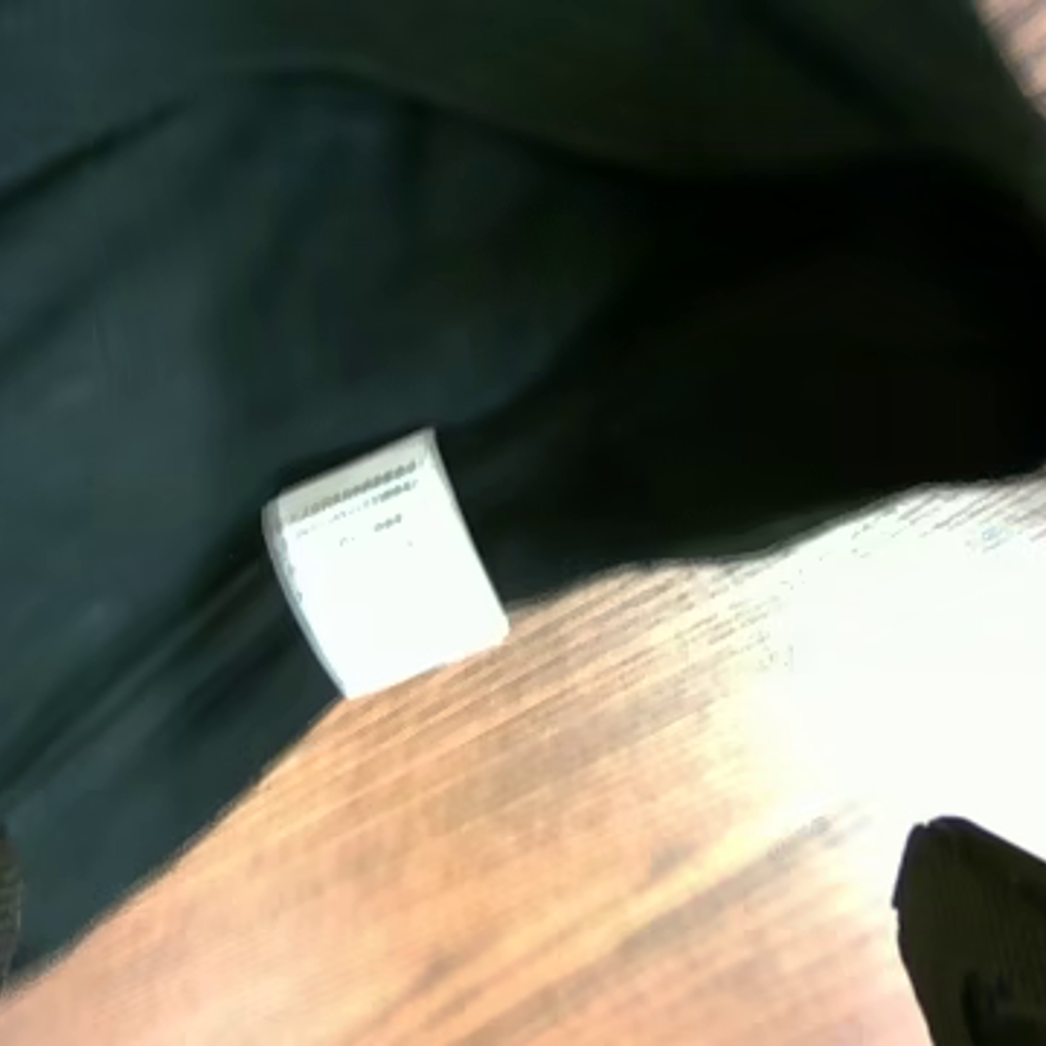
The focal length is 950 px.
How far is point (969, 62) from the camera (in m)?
0.147
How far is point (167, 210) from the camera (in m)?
0.183
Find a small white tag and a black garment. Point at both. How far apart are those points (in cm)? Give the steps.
Small white tag: pixel (379, 565), depth: about 19.8 cm
Black garment: pixel (15, 271), depth: about 19.4 cm
Difference in the image plane: about 9.7 cm
Depth difference = 19.8 - 19.4 = 0.4 cm
Total distance = sqrt(difference in the image plane^2 + depth difference^2) = sqrt(9.7^2 + 0.4^2) = 9.7 cm
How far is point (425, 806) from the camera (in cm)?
23.5
